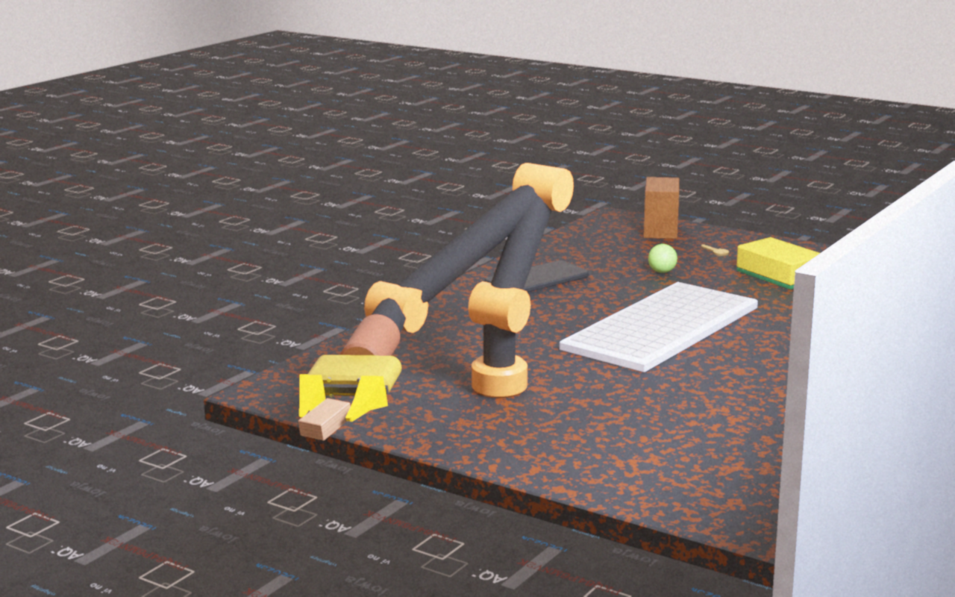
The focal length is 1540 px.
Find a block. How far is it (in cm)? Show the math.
Location: (324, 419)
Edges: (304, 435), (346, 402)
Span in pixels = sqrt((346 - 304)^2 + (435 - 402)^2) = 53 px
Physical span ≈ 5.7 cm
Distance = focal length * physical span / span in pixels = 1540 * 5.7 / 53 = 165.6 cm
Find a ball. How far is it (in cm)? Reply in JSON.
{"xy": [662, 258], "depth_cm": 229.8}
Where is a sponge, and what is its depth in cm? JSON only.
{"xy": [773, 260], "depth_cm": 226.2}
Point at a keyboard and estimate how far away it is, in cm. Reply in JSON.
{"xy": [658, 326], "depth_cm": 205.7}
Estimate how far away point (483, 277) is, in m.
2.307
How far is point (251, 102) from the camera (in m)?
6.634
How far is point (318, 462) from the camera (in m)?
3.247
